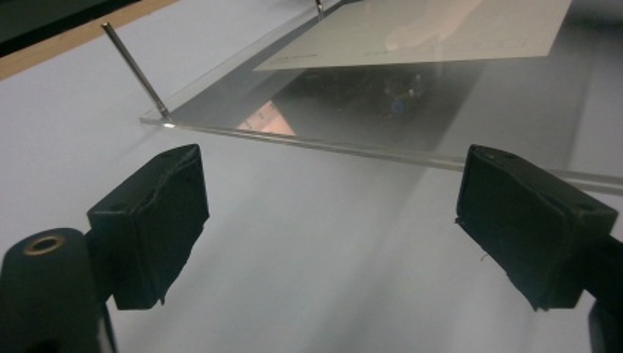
In terms of depth, which comes first from the camera: the surface at (326, 291) or the surface at (279, 24)? -> surface at (326, 291)
Is the surface at (181, 336) farther from the camera than the surface at (71, 69), or is it the other way around? -> surface at (71, 69)
Please tell me the depth of the surface at (210, 121) as seen from the camera. (in inches) Leave out the unit. -> 9.5
Give me the range from the camera to the surface at (490, 75). (in inches) Leave out the unit. -> 10.6
What's the range from the camera to the surface at (454, 228) (inches)? Leave out the unit. -> 6.9
how far the surface at (454, 228) from the surface at (181, 336)
(in inches) Leave out the unit. -> 5.8
